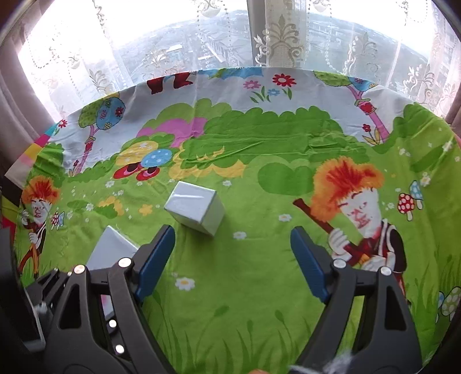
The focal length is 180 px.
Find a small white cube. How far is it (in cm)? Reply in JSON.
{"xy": [196, 209], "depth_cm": 15.0}
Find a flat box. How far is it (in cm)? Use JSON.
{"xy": [111, 249], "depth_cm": 13.8}
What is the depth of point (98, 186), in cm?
24.0
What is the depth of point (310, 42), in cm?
24.7
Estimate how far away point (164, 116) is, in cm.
30.5
